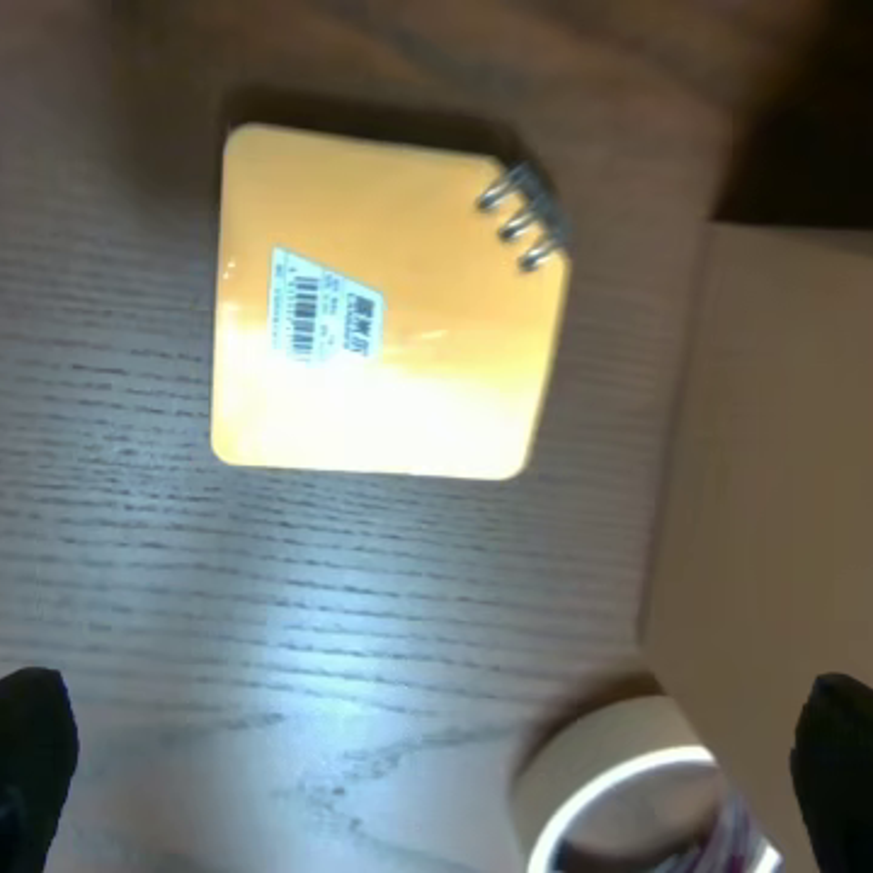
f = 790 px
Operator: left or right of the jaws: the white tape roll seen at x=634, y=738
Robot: Right.
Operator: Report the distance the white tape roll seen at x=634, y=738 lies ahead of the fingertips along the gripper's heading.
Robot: 111 millimetres.
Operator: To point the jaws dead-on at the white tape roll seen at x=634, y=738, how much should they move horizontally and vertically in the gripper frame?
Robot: 66 millimetres right, 122 millimetres down.
